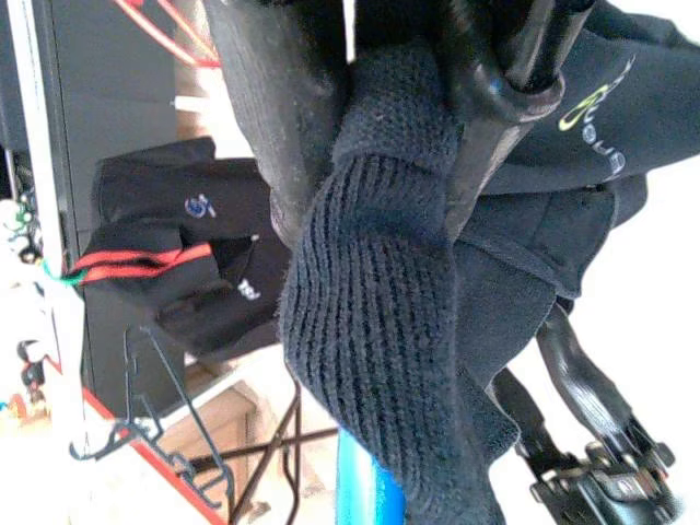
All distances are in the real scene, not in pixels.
- Euclidean distance point column 115, row 259 to point column 142, row 469: 39.4cm.
- Euclidean distance point column 114, row 243 to point column 154, row 201: 9.8cm.
- Euclidean distance point column 515, row 131 to point column 404, row 226: 2.3cm.
- point column 404, row 226 depth estimate: 5.7cm.
- depth of point column 57, row 295: 55.3cm.
- depth of point column 142, row 469: 76.3cm.
- camera-to-point column 154, row 201 distance: 69.8cm.
